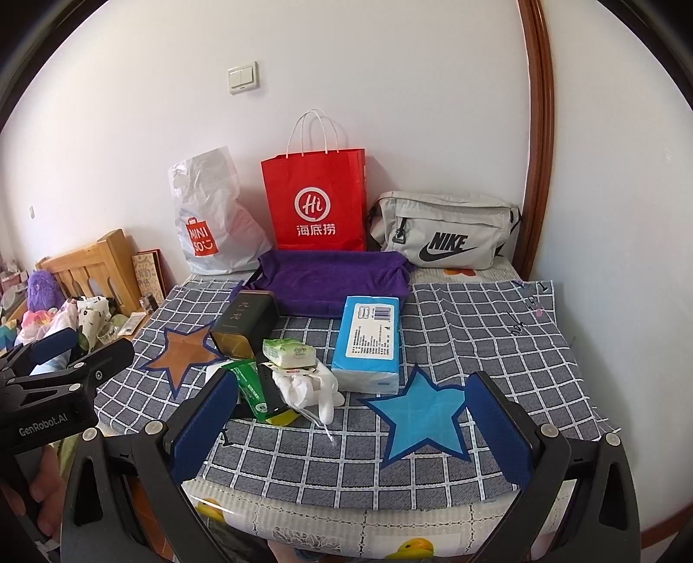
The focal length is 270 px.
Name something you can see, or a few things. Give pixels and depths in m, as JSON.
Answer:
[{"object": "crumpled white plastic bag", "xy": [309, 388], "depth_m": 0.299}]

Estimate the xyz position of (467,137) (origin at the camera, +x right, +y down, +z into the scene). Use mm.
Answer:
(307, -417, 573)

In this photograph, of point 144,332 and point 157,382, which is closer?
point 157,382

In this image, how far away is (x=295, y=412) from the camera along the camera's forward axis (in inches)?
12.73

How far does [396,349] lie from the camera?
0.359 m

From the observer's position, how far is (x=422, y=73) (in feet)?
1.593

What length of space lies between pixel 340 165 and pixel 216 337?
0.430m

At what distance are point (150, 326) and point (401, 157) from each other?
2.451ft

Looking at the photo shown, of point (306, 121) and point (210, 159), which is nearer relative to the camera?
point (210, 159)

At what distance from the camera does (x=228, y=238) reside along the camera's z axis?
0.573 m

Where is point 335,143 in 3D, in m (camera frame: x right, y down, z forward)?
(-0.043, -0.392, 0.615)

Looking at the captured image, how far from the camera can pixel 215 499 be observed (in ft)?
0.739

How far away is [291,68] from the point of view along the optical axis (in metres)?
0.493

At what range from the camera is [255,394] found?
1.046 feet

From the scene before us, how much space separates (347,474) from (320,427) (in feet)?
0.249

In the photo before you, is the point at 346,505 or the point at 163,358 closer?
the point at 346,505

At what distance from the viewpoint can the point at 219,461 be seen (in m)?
0.269

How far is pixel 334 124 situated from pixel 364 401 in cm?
63.3
